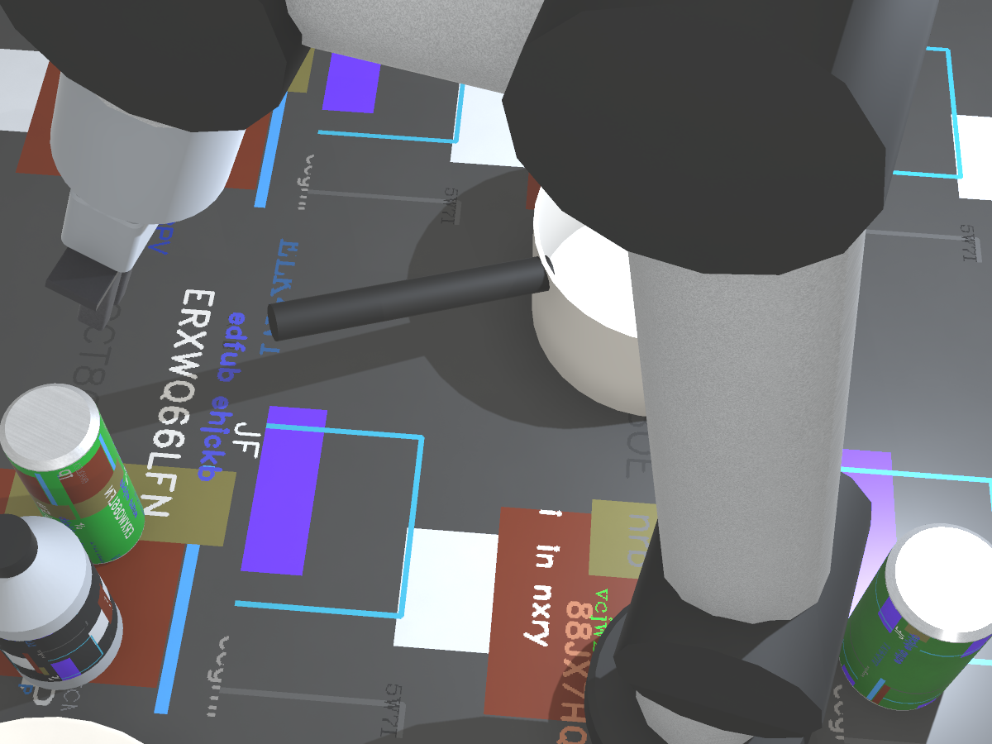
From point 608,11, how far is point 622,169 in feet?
0.178

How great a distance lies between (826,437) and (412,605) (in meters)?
0.407

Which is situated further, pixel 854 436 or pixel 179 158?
pixel 854 436

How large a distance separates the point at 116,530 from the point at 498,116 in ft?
1.349

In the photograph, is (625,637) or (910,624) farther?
(910,624)

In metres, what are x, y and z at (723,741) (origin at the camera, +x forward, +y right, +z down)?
(0.779, 0.120, 0.195)

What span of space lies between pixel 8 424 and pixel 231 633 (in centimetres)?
18.3

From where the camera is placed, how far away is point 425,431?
36.83 inches

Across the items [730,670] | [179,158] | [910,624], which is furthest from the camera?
[910,624]

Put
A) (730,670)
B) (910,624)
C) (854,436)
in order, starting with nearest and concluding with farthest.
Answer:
(730,670)
(910,624)
(854,436)

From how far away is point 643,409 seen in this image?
0.936 m

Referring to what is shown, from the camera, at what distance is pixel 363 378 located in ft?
3.132

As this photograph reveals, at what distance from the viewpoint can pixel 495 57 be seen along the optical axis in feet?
1.284

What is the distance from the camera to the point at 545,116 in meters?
0.369

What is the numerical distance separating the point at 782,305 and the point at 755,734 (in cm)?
32.0

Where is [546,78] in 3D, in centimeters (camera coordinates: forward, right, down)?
(35.7, 1.2, -7.1)

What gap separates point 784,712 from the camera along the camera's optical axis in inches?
25.86

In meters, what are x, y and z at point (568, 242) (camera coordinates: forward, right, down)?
(1.006, 0.049, -0.088)

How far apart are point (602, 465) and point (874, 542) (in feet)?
0.566

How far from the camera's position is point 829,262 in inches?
17.07

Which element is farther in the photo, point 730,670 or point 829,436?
point 730,670

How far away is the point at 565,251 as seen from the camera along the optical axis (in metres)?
1.002

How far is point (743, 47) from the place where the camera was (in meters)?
0.327
